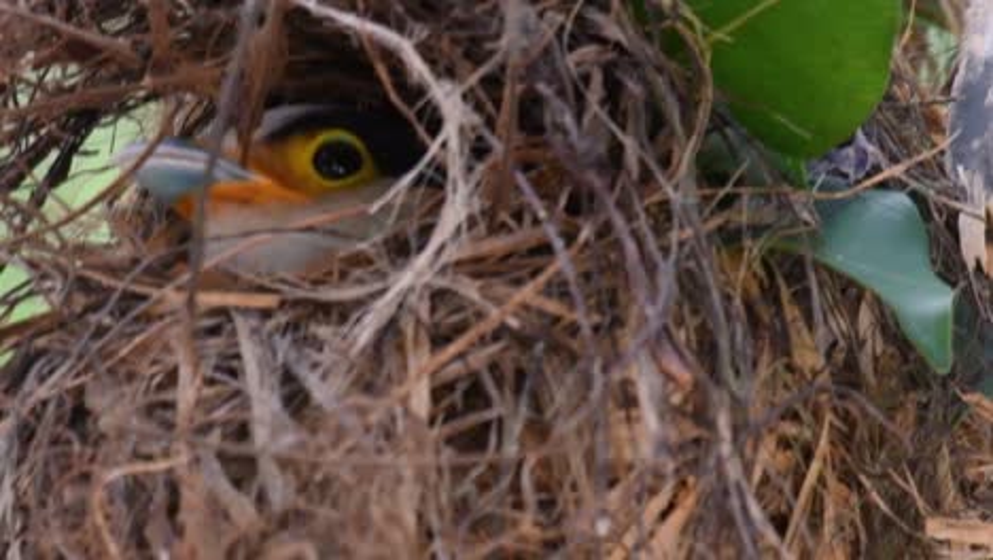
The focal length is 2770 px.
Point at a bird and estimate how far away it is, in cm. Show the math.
Location: (285, 185)
Endpoints: (153, 198), (423, 155)
Apparent size = √((423 − 153)² + (198 − 155)²) = 273 px
Actual size ≈ 3.4 cm
Depth = focal length × actual size / apparent size = 2770 × 3.4 / 273 = 34.5 cm
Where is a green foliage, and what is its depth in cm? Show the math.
Location: (887, 264)
Endpoints: (837, 202), (951, 363)
Apparent size = √((951 − 837)² + (363 − 202)²) = 197 px
Actual size ≈ 2.3 cm
Depth = focal length × actual size / apparent size = 2770 × 2.3 / 197 = 32.3 cm
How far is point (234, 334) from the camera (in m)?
0.31
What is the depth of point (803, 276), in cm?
32.7
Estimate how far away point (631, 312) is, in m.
0.29
